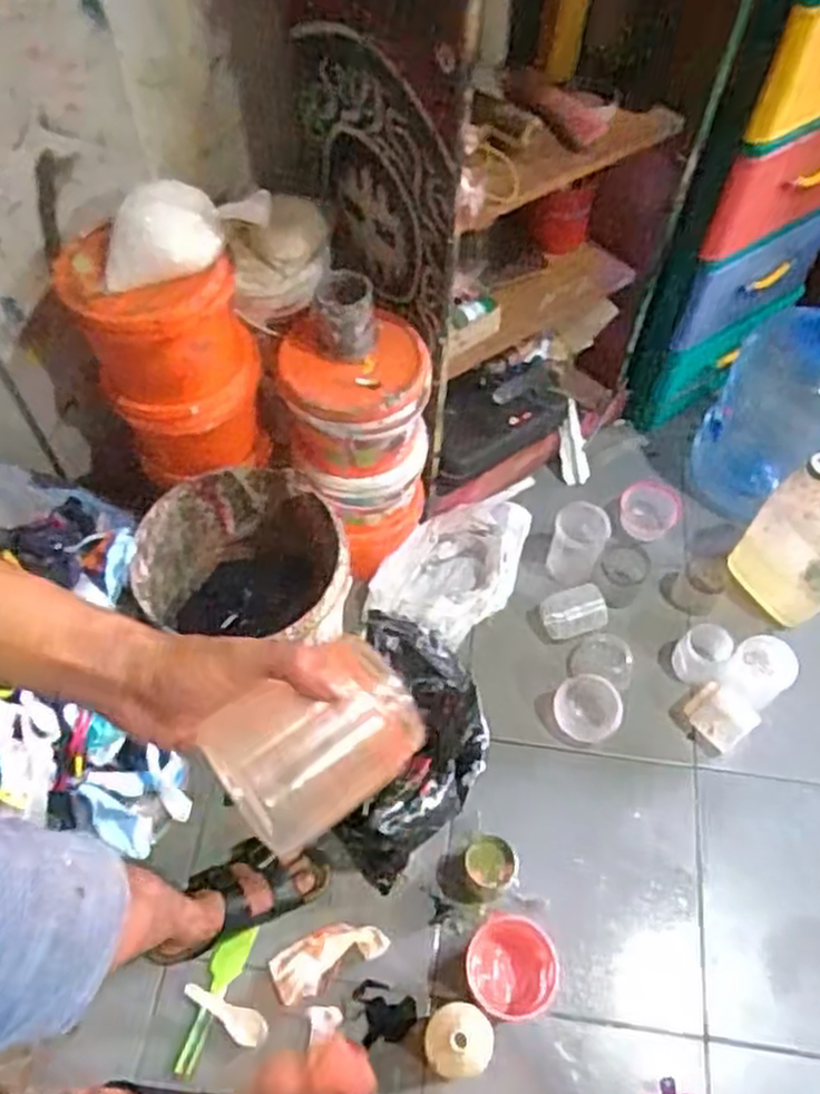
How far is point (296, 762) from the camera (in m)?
0.44
